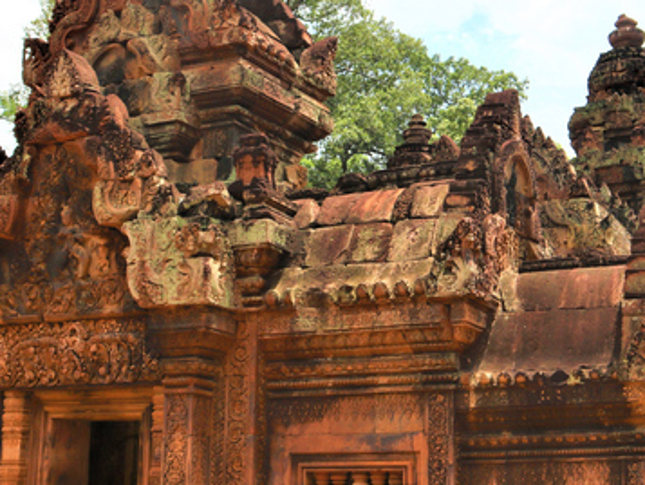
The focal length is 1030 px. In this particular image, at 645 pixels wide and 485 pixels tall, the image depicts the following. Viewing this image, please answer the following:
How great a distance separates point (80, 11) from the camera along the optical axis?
10580 millimetres

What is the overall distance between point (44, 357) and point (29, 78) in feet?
10.8

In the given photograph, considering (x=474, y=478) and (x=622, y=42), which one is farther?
(x=622, y=42)

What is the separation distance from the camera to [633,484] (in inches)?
283

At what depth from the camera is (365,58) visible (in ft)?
96.2

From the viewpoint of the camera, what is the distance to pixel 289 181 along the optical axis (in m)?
10.2

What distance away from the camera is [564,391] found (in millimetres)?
7418

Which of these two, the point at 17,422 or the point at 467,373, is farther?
the point at 17,422

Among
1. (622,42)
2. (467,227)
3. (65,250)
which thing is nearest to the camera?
(467,227)

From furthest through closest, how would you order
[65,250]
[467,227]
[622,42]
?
[622,42] → [65,250] → [467,227]

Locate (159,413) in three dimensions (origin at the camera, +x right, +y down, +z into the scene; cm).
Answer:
(-132, 139, 856)

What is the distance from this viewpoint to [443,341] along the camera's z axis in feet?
25.4

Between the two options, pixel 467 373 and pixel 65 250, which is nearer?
pixel 467 373

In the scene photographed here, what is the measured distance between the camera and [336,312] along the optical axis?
26.7ft

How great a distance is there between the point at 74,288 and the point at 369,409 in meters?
2.95

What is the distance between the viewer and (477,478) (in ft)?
25.4

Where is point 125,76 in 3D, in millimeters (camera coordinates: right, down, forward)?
(-1940, -1642, 10277)

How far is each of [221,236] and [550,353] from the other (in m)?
2.84

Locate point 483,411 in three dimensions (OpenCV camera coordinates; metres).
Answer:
(1.21, 1.27, 7.70)

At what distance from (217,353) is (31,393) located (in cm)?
212

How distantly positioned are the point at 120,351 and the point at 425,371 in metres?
2.72

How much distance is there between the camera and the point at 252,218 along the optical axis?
8.66m

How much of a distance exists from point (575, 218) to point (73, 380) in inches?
207
